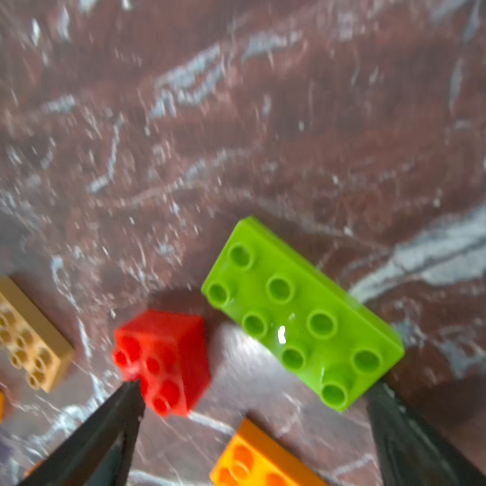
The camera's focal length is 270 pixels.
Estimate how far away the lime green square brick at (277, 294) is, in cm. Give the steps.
Real span: about 6.1 cm
Endpoints: (224, 248), (376, 381)
Span in pixels = sqrt((376 - 224)^2 + (381 - 248)^2) = 202 px
Distance from the camera = focal length * real span / span in pixels = 270 * 6.1 / 202 = 8.2 cm
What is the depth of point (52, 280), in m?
0.153
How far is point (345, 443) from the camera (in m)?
0.106
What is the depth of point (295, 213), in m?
0.095
